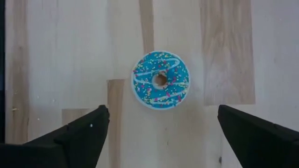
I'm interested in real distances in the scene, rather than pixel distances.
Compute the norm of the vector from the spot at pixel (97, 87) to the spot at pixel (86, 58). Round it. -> about 1 in
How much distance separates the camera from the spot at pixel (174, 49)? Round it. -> about 5 in
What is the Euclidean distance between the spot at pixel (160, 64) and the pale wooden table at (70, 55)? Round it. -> about 3 in
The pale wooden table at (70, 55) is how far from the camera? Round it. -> about 6 in
